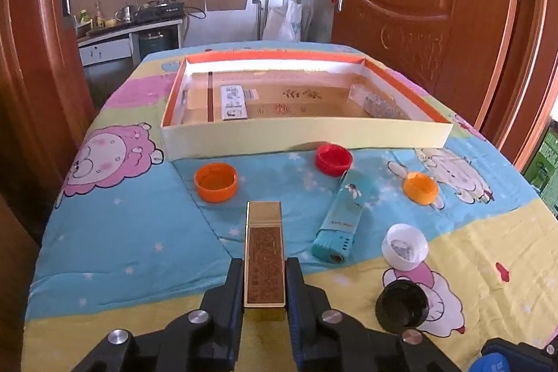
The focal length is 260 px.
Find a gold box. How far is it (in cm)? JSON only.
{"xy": [264, 258], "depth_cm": 11.6}
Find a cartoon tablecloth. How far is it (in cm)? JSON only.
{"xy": [118, 242], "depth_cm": 14.8}
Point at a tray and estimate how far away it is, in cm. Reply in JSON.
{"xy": [303, 140], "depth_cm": 21.9}
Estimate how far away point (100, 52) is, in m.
1.261
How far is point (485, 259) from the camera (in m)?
0.147
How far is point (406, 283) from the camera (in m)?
0.127
